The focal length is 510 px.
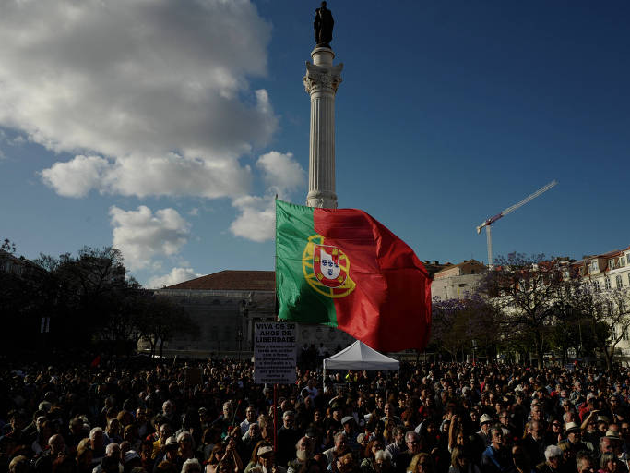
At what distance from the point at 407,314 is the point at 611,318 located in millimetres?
42373

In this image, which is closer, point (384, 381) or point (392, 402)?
point (392, 402)

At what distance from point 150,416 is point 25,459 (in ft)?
13.7

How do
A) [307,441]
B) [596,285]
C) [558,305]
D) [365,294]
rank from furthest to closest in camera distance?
[596,285] → [558,305] → [365,294] → [307,441]

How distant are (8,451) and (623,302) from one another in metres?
47.0

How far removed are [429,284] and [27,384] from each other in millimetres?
13183

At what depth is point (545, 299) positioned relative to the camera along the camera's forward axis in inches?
1432

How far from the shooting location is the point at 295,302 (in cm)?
949

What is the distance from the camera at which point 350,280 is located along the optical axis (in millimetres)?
9513

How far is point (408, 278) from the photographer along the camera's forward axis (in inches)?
373

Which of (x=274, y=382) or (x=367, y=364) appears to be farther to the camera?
(x=367, y=364)

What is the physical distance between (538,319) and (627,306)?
18324mm

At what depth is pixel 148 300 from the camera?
2453 inches

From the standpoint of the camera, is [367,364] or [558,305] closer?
[367,364]

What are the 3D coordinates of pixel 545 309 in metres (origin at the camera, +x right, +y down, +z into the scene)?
(16.51, 5.18, 35.90)

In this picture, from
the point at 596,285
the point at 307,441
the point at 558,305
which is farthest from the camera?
the point at 596,285

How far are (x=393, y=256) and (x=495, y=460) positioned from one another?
14.1 feet

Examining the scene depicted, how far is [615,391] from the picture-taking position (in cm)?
1509

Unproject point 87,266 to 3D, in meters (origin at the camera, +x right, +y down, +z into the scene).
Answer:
(-22.44, 2.96, 50.21)

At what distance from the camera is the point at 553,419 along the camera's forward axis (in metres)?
7.98

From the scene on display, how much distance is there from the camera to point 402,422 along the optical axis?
27.9 ft

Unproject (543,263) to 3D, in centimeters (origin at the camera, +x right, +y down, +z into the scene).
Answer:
(1631, 194, 3575)

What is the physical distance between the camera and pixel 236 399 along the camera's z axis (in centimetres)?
1250
